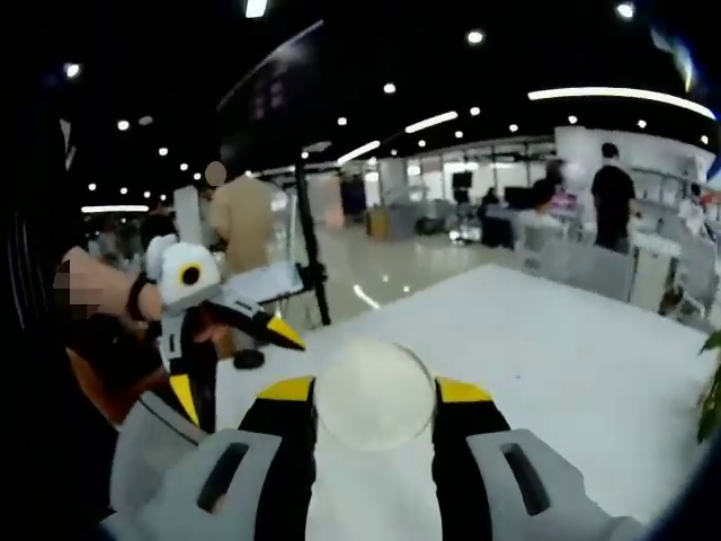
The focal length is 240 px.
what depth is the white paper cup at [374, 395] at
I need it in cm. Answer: 9.0 cm
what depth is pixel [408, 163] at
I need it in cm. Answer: 511.1 cm
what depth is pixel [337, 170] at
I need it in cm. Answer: 530.3 cm
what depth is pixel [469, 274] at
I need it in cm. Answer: 101.3 cm
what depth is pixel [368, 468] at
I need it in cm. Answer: 27.7 cm
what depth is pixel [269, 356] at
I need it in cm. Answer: 58.6 cm
